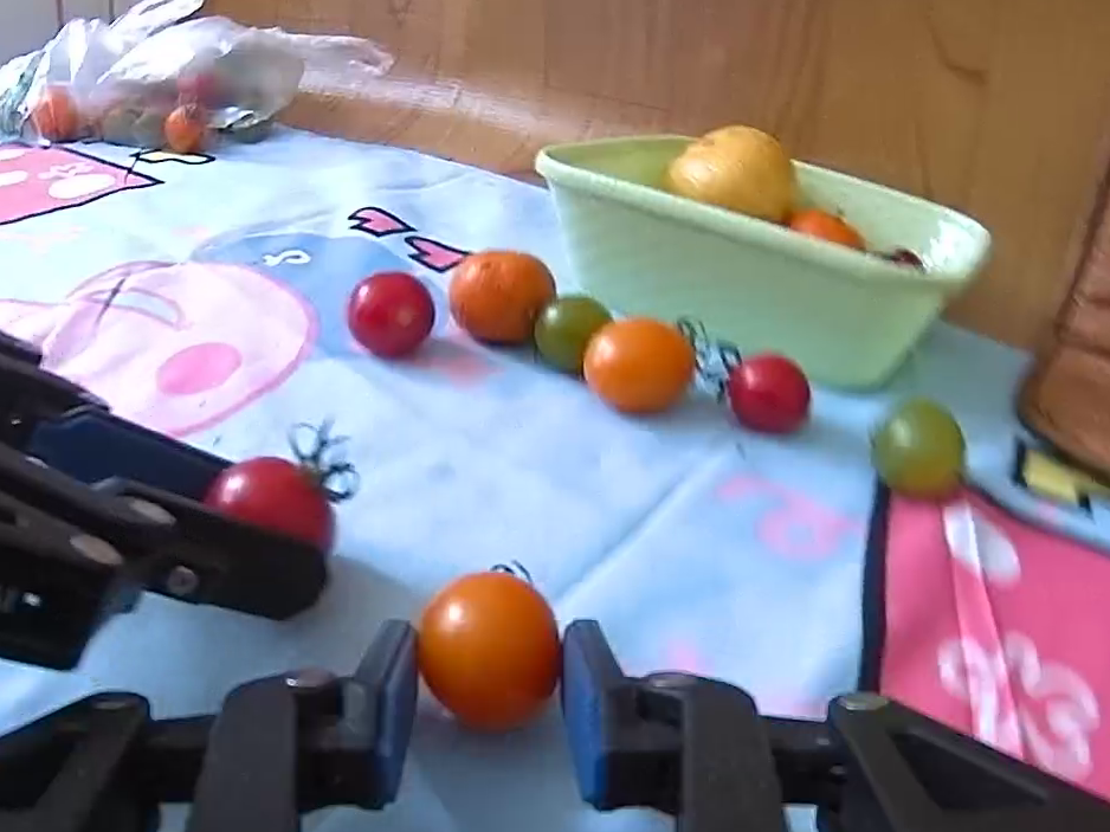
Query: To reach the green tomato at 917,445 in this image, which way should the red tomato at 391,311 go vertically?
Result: down
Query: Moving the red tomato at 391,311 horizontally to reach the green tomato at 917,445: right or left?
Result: right
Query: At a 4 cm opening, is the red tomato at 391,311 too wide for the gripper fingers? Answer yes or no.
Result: no
